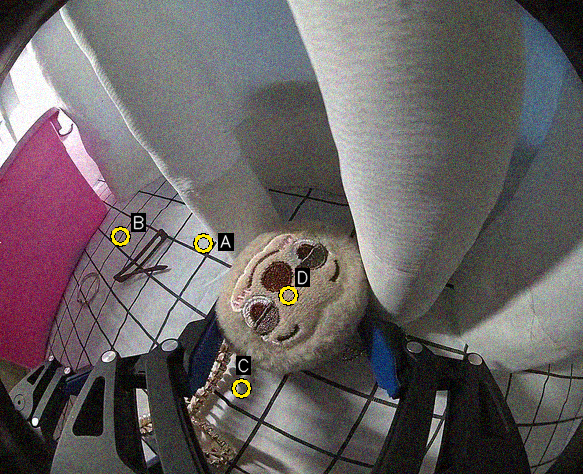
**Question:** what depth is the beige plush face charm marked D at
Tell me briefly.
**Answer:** 3.5 inches or so.

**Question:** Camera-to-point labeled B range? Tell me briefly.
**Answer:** I'd estimate 8.2 inches.

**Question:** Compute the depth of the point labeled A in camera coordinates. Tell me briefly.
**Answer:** Approximately 6.7 inches.

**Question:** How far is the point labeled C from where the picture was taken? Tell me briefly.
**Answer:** The depth is 4.2 inches.

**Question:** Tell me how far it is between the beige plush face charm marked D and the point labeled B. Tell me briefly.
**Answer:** Just about 9.3 inches.

